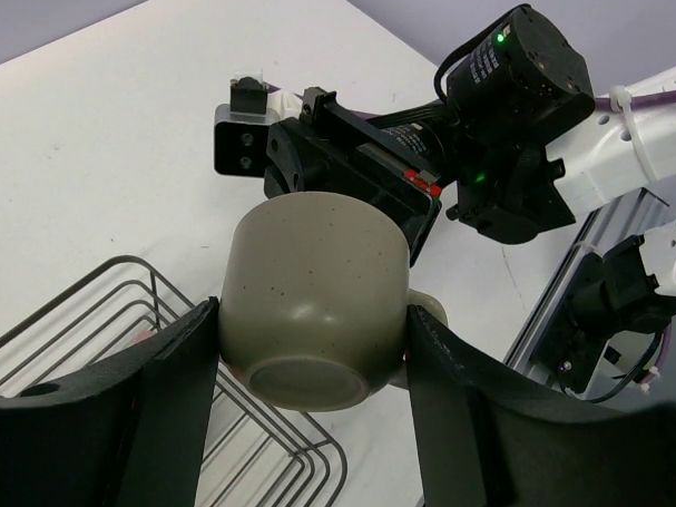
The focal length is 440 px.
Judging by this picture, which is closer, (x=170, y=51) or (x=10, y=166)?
(x=10, y=166)

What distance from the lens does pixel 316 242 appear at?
131 millimetres

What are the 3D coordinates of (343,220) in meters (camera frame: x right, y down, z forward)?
(0.002, -0.010, 0.137)

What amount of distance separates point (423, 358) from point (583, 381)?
1.591ft

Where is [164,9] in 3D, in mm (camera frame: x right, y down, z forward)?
(-258, -362, 644)

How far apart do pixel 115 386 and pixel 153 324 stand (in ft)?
1.293

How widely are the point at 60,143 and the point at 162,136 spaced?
113 mm

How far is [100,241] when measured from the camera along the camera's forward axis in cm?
46.4

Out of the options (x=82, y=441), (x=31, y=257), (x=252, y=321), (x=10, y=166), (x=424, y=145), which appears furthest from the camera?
(x=10, y=166)

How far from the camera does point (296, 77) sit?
642 mm

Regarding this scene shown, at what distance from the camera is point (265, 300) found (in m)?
0.122

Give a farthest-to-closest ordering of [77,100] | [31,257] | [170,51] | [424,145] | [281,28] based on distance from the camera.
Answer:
[281,28], [170,51], [77,100], [31,257], [424,145]

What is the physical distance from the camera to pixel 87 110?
0.534m

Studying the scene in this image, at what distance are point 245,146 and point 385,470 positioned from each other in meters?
0.335

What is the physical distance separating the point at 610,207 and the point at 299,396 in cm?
68.7

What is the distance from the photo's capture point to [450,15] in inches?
27.79

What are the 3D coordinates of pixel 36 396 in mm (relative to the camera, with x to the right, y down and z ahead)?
(-49, 23, 69)

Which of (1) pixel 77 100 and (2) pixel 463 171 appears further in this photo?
(1) pixel 77 100

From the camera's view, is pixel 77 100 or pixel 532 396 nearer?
pixel 532 396

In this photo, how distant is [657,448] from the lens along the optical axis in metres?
0.038

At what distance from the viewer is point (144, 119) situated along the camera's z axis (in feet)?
1.796

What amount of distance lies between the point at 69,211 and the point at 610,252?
0.597 m

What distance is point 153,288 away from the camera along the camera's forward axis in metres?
0.446
